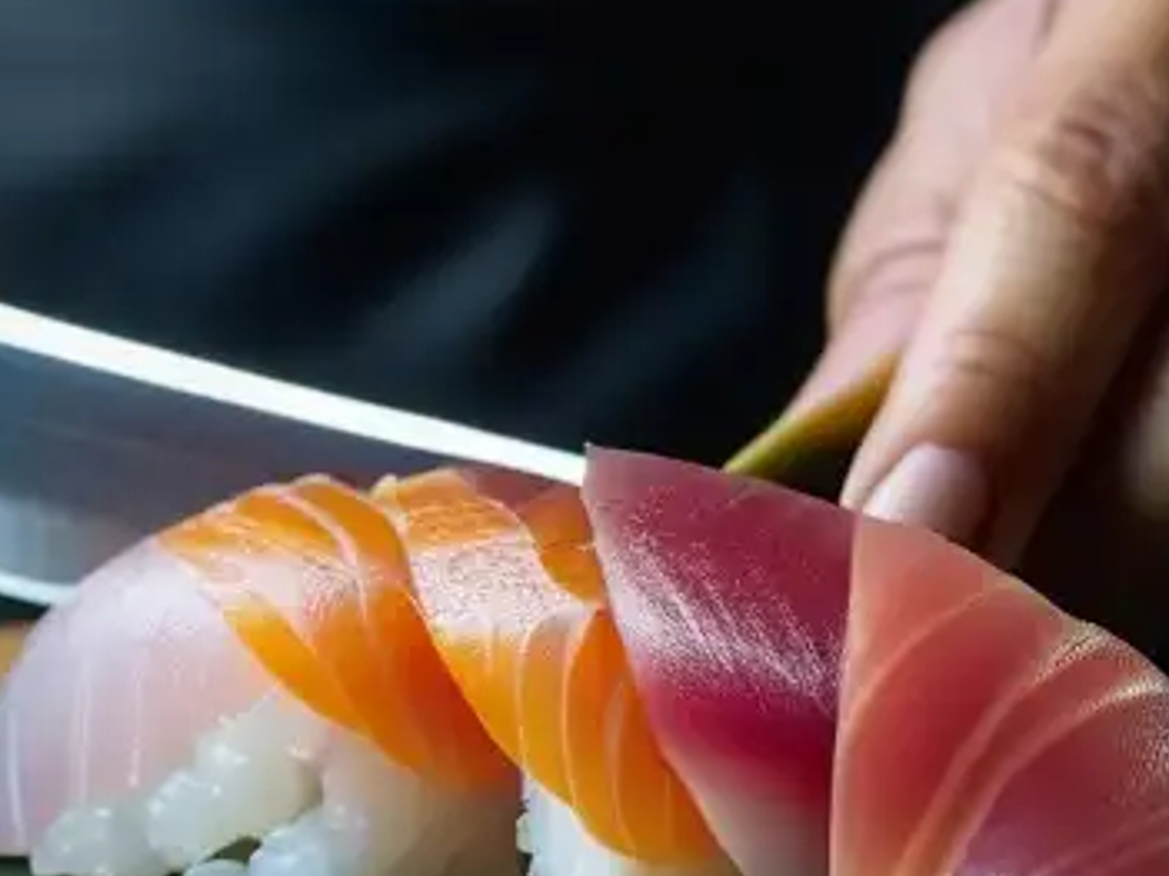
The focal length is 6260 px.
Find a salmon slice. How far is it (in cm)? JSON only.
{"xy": [544, 657], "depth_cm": 65.2}
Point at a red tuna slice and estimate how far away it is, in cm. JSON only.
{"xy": [1090, 837], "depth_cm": 61.6}
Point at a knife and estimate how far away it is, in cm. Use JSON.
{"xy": [68, 431], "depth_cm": 75.2}
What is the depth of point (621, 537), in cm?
65.0
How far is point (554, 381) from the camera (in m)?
0.960
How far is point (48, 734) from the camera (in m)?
0.700
